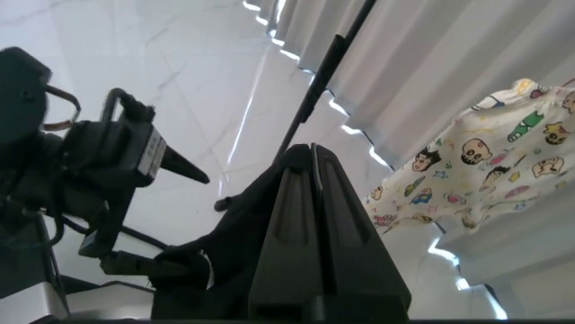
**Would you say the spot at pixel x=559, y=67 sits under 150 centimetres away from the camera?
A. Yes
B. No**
A

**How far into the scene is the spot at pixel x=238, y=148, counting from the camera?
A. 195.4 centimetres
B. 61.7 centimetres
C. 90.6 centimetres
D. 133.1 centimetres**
D

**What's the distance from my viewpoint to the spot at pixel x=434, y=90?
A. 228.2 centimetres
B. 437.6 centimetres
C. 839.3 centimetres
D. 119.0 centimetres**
D

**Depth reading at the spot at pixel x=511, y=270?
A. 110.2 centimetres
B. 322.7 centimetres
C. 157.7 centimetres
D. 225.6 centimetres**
A

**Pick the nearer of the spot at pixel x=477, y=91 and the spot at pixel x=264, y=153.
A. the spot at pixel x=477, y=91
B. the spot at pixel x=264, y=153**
A

